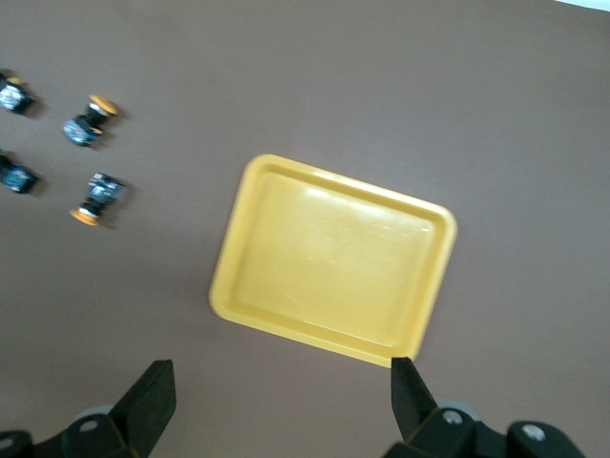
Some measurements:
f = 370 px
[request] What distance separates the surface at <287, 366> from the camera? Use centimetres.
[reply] 59.9cm, roughly.
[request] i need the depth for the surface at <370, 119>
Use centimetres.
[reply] Depth: 57.6cm.
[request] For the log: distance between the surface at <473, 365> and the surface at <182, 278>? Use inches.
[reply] The distance is about 19.4in.
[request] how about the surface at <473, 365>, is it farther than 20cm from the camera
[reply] Yep
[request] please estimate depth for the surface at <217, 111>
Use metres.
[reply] The depth is 0.580m.
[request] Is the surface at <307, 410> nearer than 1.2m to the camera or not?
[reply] Yep
